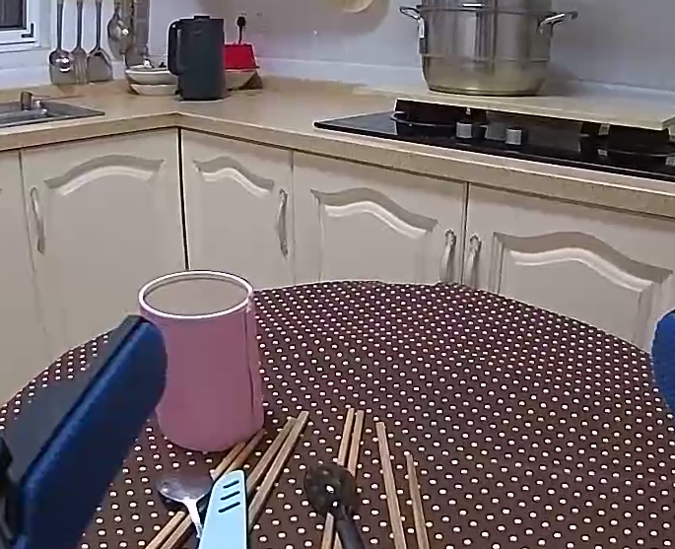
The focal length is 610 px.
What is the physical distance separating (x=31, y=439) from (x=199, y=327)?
1.009 ft

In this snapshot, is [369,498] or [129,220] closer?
[369,498]

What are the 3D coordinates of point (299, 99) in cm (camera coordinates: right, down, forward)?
(-11.0, -47.7, 161.7)

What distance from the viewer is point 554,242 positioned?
2.937ft

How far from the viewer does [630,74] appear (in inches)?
48.48

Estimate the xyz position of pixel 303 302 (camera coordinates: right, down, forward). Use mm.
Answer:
(-37, 30, 662)

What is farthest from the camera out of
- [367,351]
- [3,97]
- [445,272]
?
[3,97]

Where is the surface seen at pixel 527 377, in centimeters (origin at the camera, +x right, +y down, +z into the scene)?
(16.2, 9.5, 51.0)

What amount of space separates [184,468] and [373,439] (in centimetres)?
13.8

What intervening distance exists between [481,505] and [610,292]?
1.948ft

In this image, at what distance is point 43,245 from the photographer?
125.6cm

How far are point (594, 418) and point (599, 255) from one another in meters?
0.470

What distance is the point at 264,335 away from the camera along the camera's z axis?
1.915 ft

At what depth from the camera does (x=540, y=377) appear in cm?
50.9

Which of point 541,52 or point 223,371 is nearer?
point 223,371

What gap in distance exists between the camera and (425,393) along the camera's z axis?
1.620 feet

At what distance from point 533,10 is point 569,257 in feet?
1.711

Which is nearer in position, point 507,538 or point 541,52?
point 507,538

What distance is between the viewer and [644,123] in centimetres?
87.1

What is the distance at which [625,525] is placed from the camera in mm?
331

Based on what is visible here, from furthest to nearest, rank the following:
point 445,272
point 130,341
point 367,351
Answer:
1. point 445,272
2. point 367,351
3. point 130,341

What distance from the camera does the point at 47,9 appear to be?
1610 millimetres

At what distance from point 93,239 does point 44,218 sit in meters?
0.139
